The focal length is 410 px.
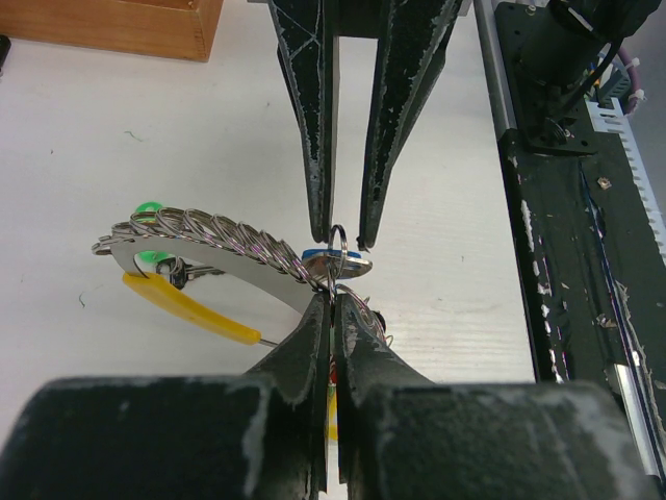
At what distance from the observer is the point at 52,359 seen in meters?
0.24

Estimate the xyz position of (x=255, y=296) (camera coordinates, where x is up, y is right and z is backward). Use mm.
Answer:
(-32, -57, -275)

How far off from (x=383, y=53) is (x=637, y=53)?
49.5 cm

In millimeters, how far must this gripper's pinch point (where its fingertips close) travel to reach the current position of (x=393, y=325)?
140

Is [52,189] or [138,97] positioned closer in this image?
[52,189]

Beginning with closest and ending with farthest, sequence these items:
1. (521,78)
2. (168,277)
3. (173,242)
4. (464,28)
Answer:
1. (173,242)
2. (168,277)
3. (521,78)
4. (464,28)

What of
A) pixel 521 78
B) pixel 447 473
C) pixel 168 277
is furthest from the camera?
pixel 521 78

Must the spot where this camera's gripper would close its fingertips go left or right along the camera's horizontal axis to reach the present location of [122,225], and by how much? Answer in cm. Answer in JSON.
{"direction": "left", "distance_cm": 6.5}

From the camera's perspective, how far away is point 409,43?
9.8 cm

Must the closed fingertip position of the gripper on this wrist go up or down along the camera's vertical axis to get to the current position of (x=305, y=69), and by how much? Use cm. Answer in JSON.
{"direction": "up", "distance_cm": 6.5}

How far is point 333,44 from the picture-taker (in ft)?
0.34

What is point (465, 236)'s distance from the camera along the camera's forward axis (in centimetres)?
31.7

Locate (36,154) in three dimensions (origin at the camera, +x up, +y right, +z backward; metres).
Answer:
(0.070, -0.225, -0.299)

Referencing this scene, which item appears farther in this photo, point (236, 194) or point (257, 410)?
point (236, 194)

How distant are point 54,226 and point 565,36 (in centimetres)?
42.7

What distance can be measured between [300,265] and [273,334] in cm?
14.2

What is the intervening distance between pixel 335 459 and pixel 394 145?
8.0cm

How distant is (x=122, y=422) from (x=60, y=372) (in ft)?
0.86

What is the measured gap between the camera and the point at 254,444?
0.111ft

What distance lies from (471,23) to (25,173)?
1.440 ft

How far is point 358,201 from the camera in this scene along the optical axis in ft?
1.04

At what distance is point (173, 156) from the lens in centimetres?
31.4

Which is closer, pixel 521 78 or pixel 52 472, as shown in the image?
pixel 52 472

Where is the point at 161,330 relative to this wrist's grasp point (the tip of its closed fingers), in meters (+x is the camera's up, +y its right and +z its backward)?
(-0.033, -0.111, -0.109)

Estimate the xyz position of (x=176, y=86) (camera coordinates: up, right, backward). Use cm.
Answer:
(13.8, -13.9, -34.3)

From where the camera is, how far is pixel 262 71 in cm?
36.3

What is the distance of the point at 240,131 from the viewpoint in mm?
332
